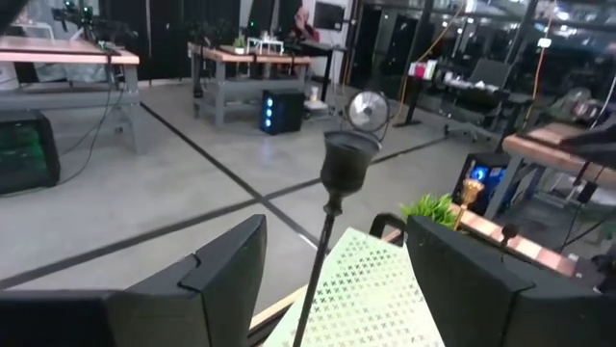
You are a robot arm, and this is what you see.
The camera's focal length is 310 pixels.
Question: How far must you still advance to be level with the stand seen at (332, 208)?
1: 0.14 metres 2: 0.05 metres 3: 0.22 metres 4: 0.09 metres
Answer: 2

